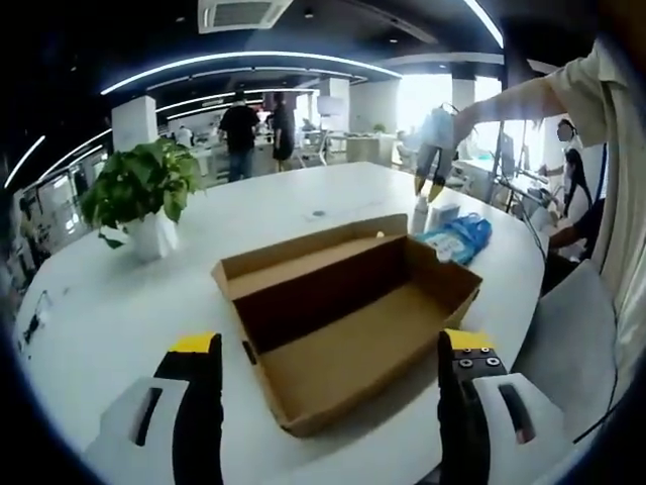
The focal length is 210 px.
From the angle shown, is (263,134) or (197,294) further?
(263,134)

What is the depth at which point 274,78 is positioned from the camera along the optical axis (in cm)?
456.9

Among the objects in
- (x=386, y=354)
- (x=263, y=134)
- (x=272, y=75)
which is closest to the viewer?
(x=386, y=354)

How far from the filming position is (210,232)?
1.759ft

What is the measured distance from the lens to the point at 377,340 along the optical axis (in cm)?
27.0

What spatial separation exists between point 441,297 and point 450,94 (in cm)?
545.6

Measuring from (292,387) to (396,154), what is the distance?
15.451ft

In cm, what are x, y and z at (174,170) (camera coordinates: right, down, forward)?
(-39.1, -17.5, 40.6)

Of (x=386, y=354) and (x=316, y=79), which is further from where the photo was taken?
(x=316, y=79)

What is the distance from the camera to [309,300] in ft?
0.909

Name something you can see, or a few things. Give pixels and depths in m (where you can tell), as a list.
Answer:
- cardboard shoe box (348, 328): 0.289 m
- potted plant (141, 202)
- white desk (111, 313)

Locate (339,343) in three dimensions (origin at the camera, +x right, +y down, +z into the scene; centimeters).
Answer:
(1.2, 14.0, 26.8)

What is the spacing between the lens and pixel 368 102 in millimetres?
5210

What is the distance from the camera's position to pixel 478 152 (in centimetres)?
315.9

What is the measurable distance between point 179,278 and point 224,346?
0.714 feet

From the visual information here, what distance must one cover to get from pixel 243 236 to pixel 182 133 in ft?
18.530

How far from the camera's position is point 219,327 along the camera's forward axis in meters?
0.279

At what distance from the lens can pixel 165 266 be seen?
39.9 cm
